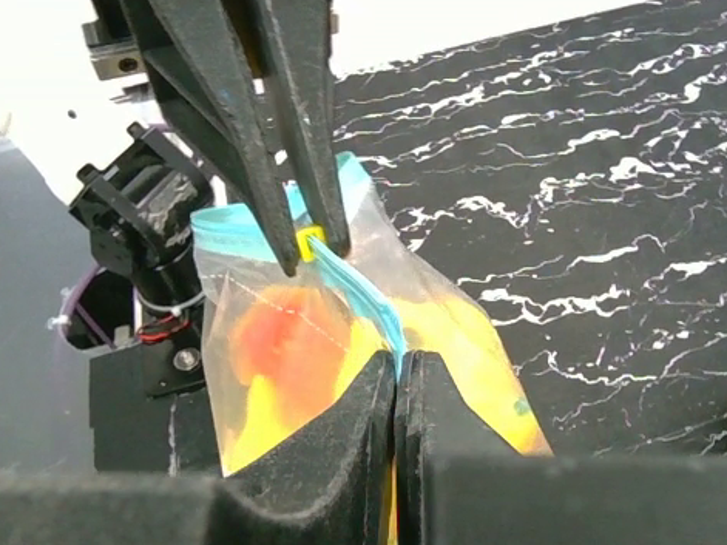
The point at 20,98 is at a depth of 436 millimeters.
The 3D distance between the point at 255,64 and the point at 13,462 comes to 431 millimeters.
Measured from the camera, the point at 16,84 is 435 millimeters away.
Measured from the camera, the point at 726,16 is 731 millimeters away.
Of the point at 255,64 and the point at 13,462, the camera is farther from the point at 13,462.
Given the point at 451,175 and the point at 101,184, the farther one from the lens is the point at 451,175.
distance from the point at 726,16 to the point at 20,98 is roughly 718 millimeters
